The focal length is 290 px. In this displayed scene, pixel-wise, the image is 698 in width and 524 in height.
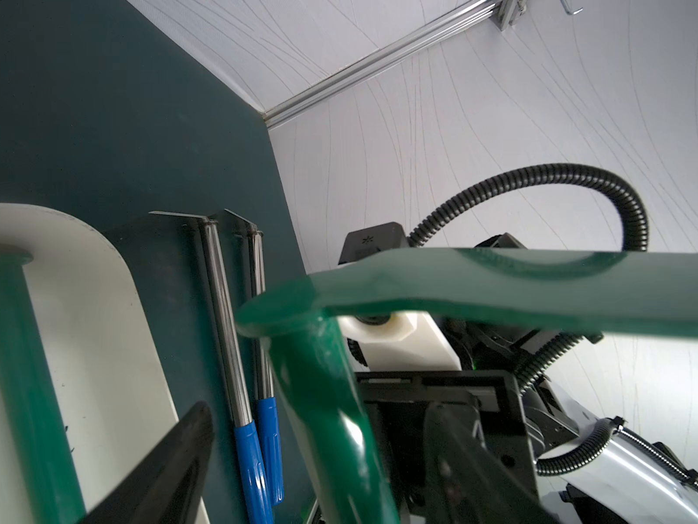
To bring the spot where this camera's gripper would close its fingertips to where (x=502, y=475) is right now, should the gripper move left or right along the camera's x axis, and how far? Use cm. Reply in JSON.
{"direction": "right", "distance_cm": 4.1}

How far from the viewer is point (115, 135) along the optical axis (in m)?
0.28

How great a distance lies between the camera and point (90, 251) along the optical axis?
6.70 inches

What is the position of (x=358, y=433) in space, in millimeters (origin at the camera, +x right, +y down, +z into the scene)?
(2, 50, 93)

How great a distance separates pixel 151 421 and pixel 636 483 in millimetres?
366

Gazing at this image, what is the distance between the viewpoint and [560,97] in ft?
2.17

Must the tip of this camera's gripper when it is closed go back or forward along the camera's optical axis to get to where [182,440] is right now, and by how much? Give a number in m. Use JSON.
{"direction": "back", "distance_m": 0.020}

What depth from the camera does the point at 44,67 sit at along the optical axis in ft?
0.73

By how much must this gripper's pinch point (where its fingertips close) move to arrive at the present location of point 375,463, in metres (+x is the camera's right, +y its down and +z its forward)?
(0.018, 0.012, 0.001)

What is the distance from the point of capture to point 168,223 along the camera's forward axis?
0.32 metres

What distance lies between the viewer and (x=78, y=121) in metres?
0.24

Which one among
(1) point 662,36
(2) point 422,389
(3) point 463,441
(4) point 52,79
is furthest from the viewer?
(1) point 662,36

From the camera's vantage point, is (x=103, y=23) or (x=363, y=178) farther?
(x=363, y=178)

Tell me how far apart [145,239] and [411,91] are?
660 millimetres

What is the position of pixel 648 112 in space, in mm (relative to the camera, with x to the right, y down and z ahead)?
(584, -276, 638)

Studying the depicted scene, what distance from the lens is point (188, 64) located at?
0.43 metres

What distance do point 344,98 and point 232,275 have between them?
53.4cm

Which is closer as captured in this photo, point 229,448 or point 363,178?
point 229,448

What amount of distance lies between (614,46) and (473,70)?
10.32 inches

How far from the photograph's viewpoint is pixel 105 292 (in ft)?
0.59

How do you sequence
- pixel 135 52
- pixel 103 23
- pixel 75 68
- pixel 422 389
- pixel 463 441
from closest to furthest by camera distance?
pixel 463 441, pixel 422 389, pixel 75 68, pixel 103 23, pixel 135 52

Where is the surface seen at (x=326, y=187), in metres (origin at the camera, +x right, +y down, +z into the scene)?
(-0.059, -0.174, 0.727)

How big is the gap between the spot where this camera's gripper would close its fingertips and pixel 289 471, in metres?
0.42

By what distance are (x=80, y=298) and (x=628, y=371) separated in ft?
2.87

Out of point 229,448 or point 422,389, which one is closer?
point 422,389

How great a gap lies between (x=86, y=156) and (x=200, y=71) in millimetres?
300

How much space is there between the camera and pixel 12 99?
0.20 m
